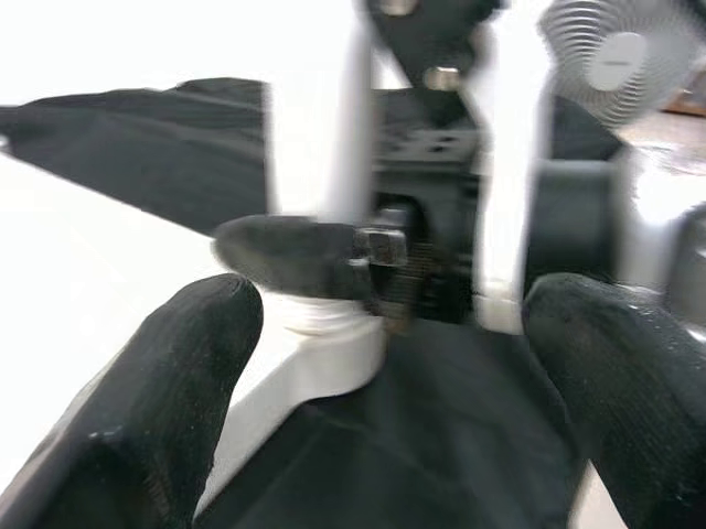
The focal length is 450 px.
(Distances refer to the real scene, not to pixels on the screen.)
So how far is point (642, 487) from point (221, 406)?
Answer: That's roughly 6.7 cm.
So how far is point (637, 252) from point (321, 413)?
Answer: That's roughly 12.7 cm.
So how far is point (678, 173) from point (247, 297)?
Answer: That's roughly 10.9 cm.
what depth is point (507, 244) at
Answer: About 11.0 cm from the camera.
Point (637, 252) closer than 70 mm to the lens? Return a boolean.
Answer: False
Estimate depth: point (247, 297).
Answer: Depth: 9.3 cm.
